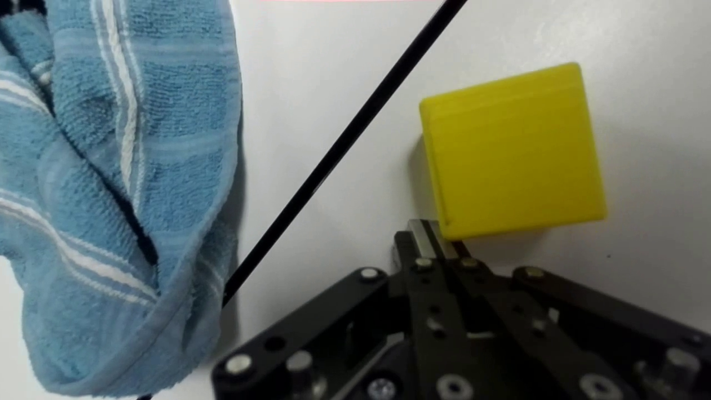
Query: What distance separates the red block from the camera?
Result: I'd need a view that shows the red block, and this one doesn't.
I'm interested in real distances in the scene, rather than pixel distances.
Query: Report the point-to-point distance between the spot at (586, 188) and the spot at (54, 250).
Result: About 22.5 centimetres.
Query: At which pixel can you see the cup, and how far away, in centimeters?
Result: I can't find the cup in this picture.
Query: the spot at (558, 46) or the yellow block nearer to camera
Result: The yellow block.
